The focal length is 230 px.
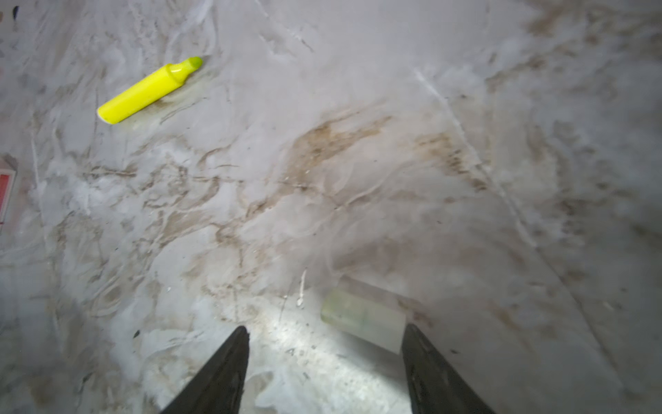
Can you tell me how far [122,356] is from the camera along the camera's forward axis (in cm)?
18.3

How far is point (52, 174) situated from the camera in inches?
10.47

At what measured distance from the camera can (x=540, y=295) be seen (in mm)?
86

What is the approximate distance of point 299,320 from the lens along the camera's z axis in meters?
0.125

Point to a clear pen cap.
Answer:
(361, 315)

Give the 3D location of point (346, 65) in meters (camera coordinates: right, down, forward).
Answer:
(0.011, -0.072, 0.128)

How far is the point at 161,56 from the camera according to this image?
200 millimetres

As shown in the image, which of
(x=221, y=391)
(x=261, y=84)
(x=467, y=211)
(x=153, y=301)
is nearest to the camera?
(x=221, y=391)

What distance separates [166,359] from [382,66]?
0.735ft

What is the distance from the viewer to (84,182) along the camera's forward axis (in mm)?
234

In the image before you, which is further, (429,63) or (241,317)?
(241,317)

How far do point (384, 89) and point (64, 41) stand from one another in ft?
1.359

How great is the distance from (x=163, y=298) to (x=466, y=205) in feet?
0.665

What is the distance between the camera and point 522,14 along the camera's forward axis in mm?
97

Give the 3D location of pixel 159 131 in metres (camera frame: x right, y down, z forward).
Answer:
(-0.137, -0.056, 0.191)

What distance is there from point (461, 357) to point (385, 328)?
0.031m

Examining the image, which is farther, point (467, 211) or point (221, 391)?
point (467, 211)

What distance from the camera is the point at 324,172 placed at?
0.127m
